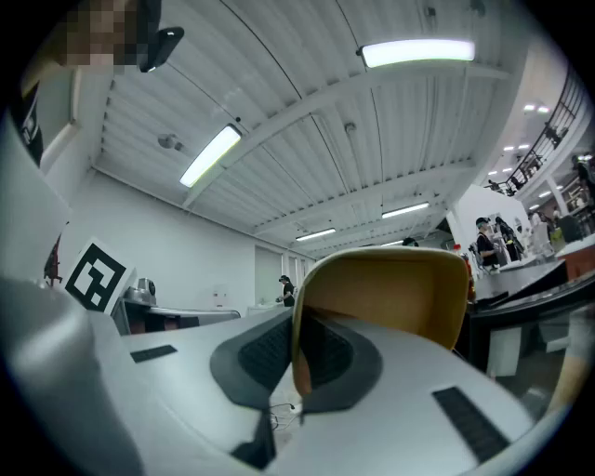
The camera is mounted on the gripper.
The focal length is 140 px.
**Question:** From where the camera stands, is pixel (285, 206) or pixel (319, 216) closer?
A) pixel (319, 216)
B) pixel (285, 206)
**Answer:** B

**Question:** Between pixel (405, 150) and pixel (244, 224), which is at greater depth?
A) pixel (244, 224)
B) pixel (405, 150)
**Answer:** A

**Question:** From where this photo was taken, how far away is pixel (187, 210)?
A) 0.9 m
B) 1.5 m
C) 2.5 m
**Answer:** C

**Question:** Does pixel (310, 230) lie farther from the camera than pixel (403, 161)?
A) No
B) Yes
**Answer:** B

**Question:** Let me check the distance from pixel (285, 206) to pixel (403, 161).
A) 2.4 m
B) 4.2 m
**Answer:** A

